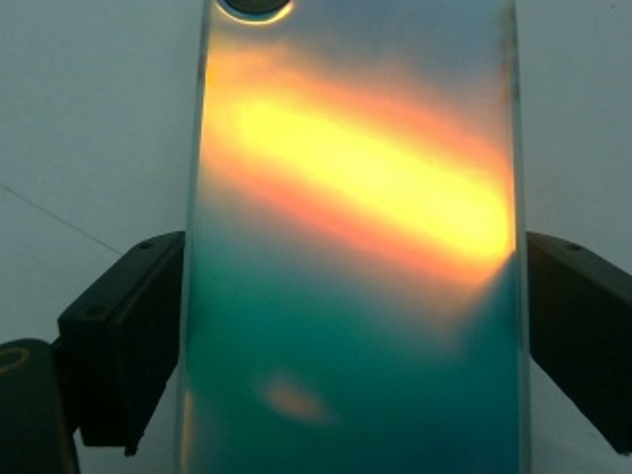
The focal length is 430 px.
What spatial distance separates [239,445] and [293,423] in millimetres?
11

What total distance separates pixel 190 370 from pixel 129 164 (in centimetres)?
8.2

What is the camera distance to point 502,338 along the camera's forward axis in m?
0.083

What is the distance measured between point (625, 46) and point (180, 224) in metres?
0.154

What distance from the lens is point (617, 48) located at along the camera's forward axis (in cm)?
14.0

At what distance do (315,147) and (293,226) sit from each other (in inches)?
0.65

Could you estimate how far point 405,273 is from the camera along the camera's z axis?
0.275ft

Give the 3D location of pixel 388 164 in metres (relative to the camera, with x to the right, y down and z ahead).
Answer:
(0.014, -0.014, 0.086)

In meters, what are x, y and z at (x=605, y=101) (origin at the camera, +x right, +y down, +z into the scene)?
(0.092, -0.043, 0.136)

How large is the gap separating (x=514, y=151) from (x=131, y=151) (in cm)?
11.2

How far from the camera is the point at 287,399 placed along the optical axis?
0.264 feet

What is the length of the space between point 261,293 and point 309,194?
0.070ft

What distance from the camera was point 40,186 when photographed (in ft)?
0.446

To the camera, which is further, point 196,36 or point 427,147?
point 196,36

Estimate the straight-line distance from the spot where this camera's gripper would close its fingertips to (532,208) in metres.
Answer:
0.062

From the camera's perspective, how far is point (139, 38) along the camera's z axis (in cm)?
14.6

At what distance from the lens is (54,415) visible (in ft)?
0.170

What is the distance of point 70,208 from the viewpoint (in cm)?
13.4

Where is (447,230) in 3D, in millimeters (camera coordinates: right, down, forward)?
(26, -1, 85)

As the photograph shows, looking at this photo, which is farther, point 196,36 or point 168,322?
point 196,36

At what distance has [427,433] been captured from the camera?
0.262 ft

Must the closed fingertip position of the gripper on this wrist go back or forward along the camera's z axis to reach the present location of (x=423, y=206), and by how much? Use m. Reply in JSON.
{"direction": "back", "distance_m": 0.027}

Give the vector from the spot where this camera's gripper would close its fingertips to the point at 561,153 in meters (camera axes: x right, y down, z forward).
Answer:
(0.068, -0.032, 0.020)

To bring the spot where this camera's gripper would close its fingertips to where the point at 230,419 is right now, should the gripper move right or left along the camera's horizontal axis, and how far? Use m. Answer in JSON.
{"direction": "left", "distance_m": 0.024}

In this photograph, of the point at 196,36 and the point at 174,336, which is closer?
the point at 174,336
